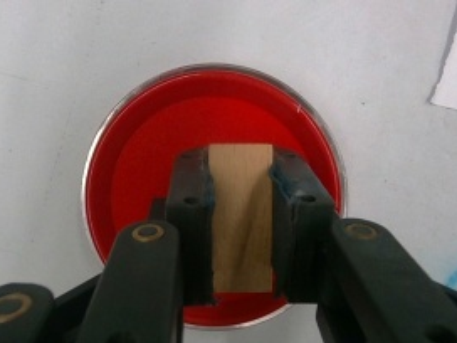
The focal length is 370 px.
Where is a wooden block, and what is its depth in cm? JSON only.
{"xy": [239, 162], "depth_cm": 9.3}
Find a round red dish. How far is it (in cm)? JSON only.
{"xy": [207, 105], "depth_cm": 10.7}
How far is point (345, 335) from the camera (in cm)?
7.0
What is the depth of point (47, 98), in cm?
12.3
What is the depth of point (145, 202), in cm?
11.1
